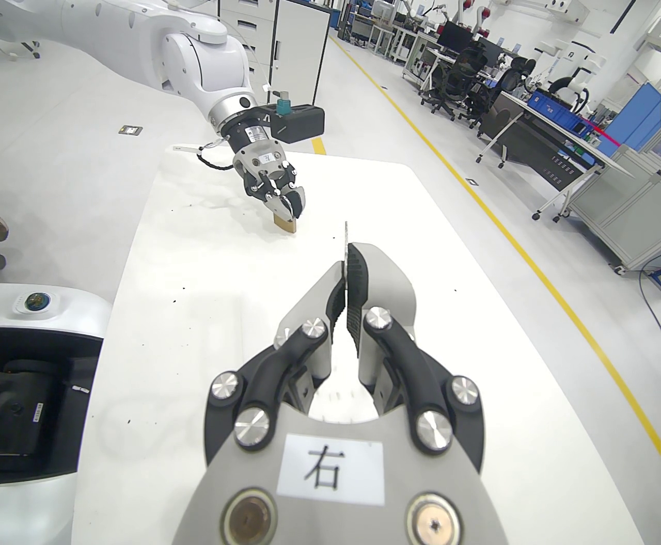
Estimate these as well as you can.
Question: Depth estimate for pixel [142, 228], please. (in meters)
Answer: 0.36 m

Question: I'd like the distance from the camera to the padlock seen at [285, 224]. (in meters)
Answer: 0.42 m

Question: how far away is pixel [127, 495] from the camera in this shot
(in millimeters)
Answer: 183 mm

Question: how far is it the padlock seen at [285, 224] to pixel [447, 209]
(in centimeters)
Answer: 202 cm

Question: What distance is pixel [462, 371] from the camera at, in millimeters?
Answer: 339 mm

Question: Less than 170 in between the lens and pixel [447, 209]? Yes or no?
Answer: yes

